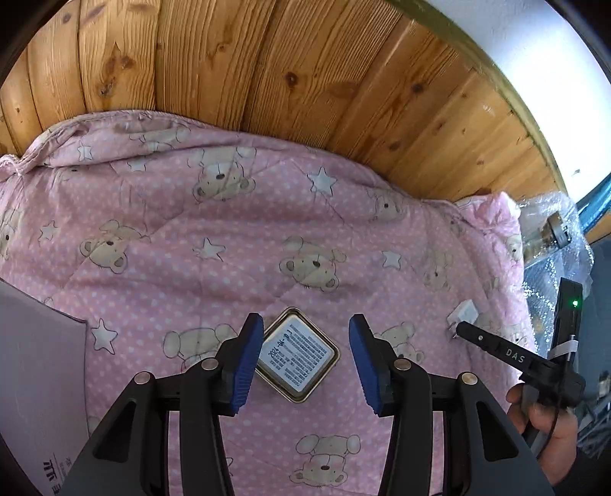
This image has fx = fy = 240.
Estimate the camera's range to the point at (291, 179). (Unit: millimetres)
I'd say 197 millimetres.
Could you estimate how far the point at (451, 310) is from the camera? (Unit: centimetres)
I'd say 25 centimetres.
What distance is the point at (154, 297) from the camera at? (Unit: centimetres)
It's roughly 15 centimetres from the lens.
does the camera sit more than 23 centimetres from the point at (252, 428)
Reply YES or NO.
NO
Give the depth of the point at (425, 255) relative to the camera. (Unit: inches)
Close to 10 inches.
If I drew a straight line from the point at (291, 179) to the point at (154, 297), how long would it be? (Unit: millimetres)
Estimated: 150 millimetres.
